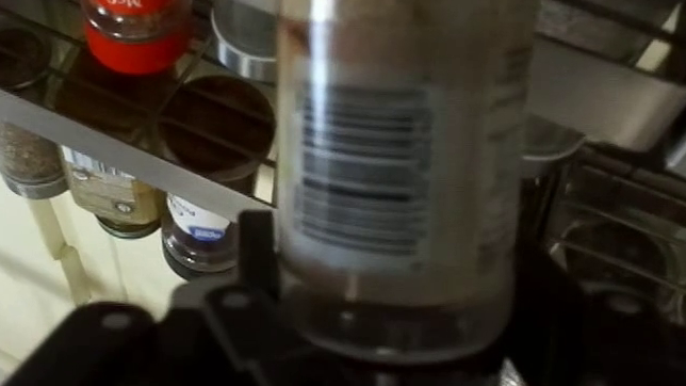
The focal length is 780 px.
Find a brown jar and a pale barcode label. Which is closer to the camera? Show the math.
Brown jar: at (104, 98), depth: about 33.3 cm
Pale barcode label: at (365, 130), depth: about 11.2 cm
Comparison: 11.2 < 33.3
Closer: pale barcode label
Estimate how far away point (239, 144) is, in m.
0.323
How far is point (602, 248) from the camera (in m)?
0.303
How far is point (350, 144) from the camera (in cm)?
11.3
